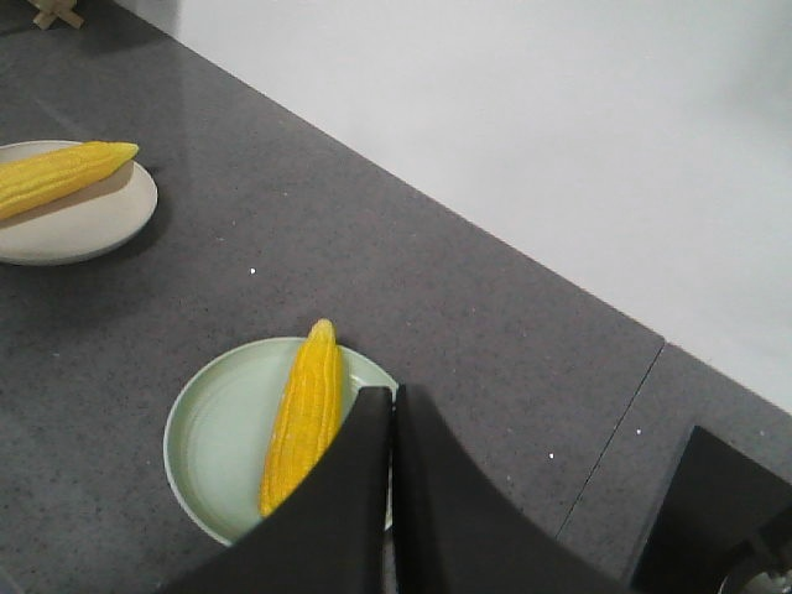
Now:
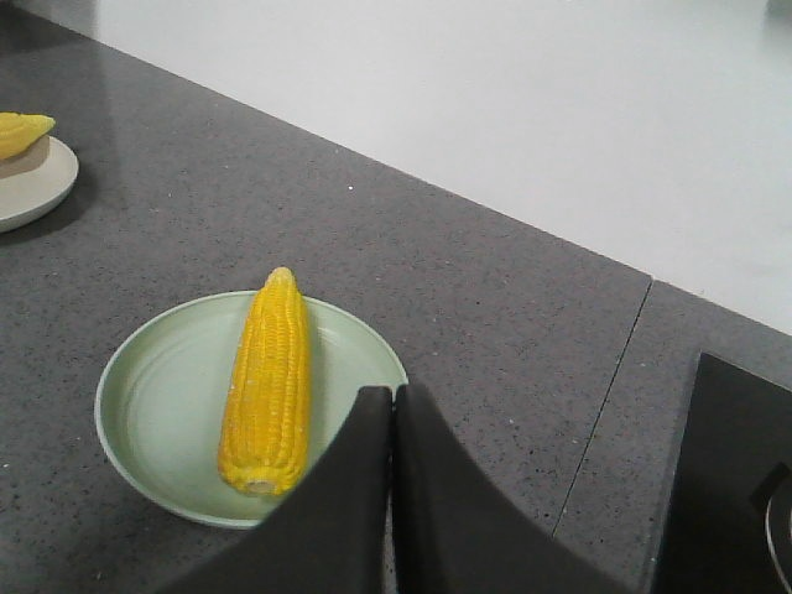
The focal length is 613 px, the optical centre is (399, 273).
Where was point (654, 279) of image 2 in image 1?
[666, 341]
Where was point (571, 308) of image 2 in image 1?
[581, 367]
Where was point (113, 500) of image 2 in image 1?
[173, 520]
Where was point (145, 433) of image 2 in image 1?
[201, 464]
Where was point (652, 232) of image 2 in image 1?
[670, 299]
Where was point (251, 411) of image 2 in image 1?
[288, 463]
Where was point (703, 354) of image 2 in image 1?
[697, 426]
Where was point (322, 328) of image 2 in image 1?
[353, 376]
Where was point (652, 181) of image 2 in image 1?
[675, 255]
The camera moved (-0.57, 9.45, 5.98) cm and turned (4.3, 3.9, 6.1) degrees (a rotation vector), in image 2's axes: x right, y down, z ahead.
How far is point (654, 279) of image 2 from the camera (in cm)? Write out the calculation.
Same point in image 1: (666, 341)
Lens distortion: small
With the camera's turn undone = (666, 341) rotated by (-4.3, -3.9, -6.1) degrees = (628, 359)
Disparity in y = 359 - 279 = 80 px
Pixels from centre = 359 - 273 = 86 px
Depth = (focal length * move down - pixels from centre * move ahead) / disparity = (613 * 9.45 - 86 * 5.98) / 80 = (5792.85 - 514.28) / 80 = 5278.57 / 80 = 66.0 cm
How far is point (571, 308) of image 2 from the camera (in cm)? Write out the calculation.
Same point in image 1: (581, 367)
Lens distortion: small
With the camera's turn undone = (581, 367) rotated by (-4.3, -3.9, -6.1) degrees = (550, 395)
Disparity in y = 395 - 308 = 87 px
Pixels from centre = 395 - 273 = 122 px
Depth = (focal length * move down - pixels from centre * move ahead) / disparity = (613 * 9.45 - 122 * 5.98) / 87 = (5792.85 - 729.56) / 87 = 5063.29 / 87 = 58.2 cm
